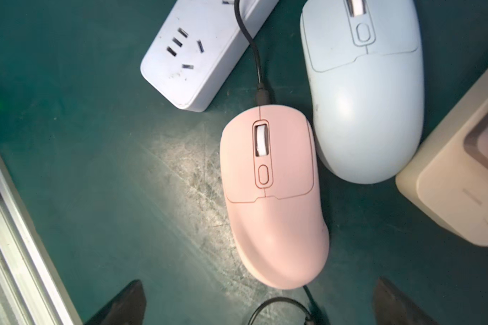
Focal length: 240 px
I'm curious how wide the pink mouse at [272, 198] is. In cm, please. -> 5.3
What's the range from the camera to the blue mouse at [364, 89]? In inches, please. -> 4.8
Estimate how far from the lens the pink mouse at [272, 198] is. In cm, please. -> 12.8
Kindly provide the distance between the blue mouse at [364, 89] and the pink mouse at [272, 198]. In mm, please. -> 70
